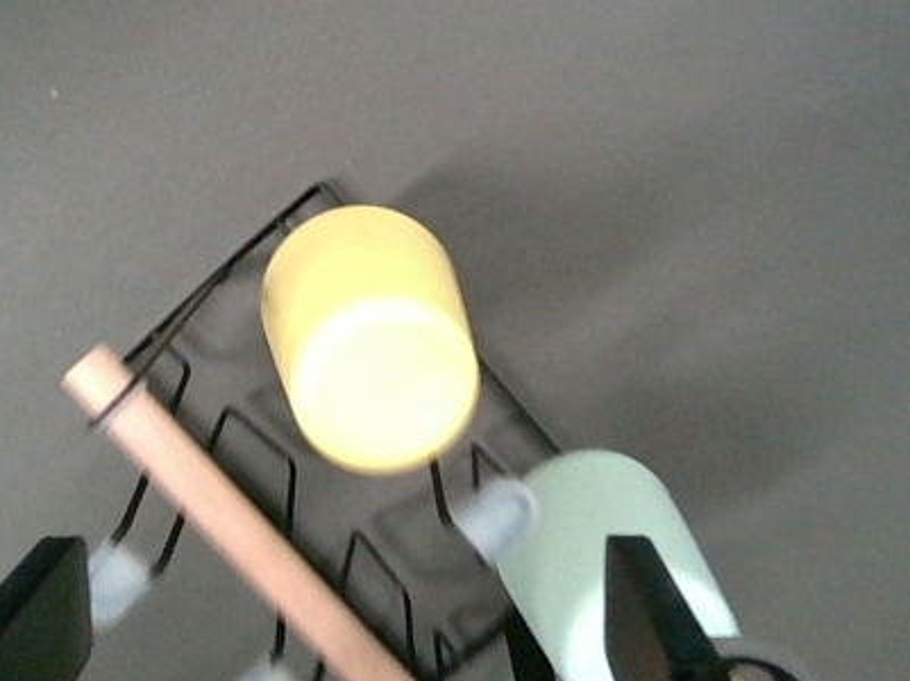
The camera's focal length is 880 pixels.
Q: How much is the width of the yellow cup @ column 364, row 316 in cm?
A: Approximately 5.8 centimetres.
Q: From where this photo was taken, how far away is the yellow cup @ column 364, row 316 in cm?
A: About 25.7 centimetres.
